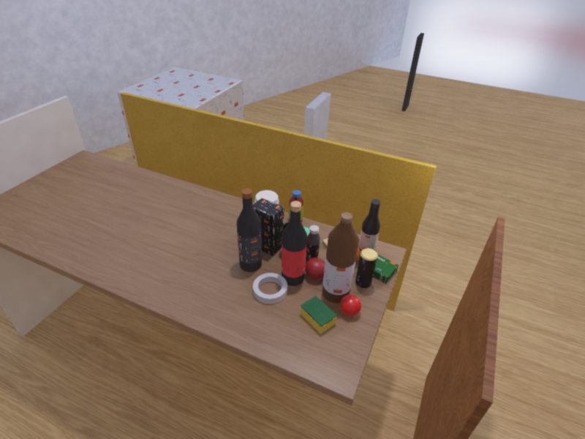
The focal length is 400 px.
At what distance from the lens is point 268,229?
1.323m

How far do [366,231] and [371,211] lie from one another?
0.239ft

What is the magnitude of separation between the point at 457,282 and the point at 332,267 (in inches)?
56.23

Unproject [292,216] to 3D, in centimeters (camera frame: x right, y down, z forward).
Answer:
(-0.1, -0.7, 113.9)

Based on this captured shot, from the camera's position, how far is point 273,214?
4.215 feet

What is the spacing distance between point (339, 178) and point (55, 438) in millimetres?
1572

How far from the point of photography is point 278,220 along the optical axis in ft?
4.339

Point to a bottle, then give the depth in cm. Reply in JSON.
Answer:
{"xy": [294, 248], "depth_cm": 117.9}

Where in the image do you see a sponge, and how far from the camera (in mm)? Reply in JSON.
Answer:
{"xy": [318, 314], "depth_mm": 1147}

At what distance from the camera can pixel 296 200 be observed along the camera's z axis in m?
1.469

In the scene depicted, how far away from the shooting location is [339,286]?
1.183 metres

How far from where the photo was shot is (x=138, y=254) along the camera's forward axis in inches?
54.18

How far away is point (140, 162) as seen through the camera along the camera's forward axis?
231.0 cm

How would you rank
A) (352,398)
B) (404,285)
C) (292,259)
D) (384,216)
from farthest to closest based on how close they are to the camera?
1. (404,285)
2. (384,216)
3. (292,259)
4. (352,398)

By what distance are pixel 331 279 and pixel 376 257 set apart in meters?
0.155

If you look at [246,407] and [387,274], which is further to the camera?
[246,407]

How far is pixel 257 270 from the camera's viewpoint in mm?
1331

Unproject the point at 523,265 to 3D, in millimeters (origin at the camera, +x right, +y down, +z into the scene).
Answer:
(1407, 282, 2407)

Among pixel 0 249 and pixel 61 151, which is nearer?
pixel 0 249

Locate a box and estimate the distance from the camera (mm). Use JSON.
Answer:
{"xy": [270, 225], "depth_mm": 1307}
